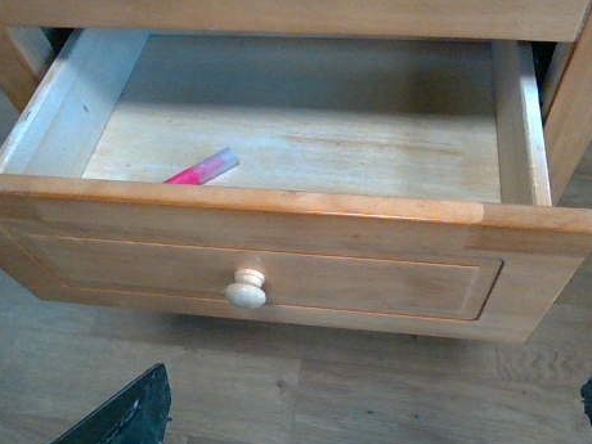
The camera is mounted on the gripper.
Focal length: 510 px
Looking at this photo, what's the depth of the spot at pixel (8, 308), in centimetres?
Approx. 70.8 cm.

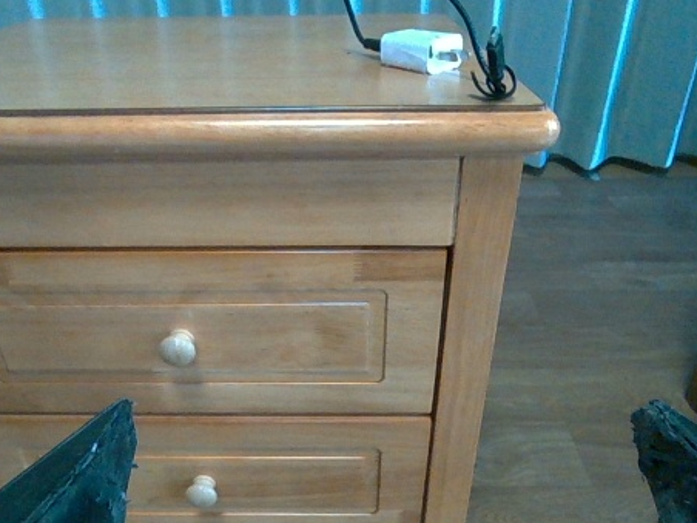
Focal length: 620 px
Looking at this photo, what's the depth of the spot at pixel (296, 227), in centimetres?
Approx. 38.6 cm.

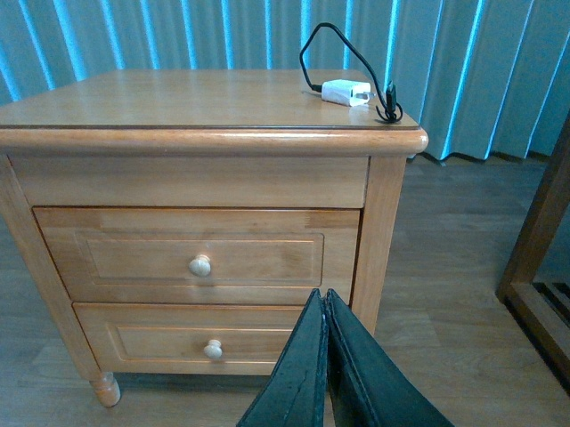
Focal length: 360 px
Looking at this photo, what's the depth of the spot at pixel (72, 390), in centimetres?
Approx. 63.3 cm.

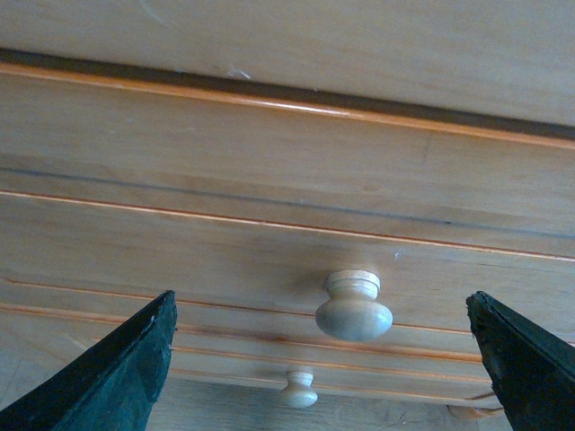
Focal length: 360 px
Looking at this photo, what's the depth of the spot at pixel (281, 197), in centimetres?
Approx. 8.8 cm.

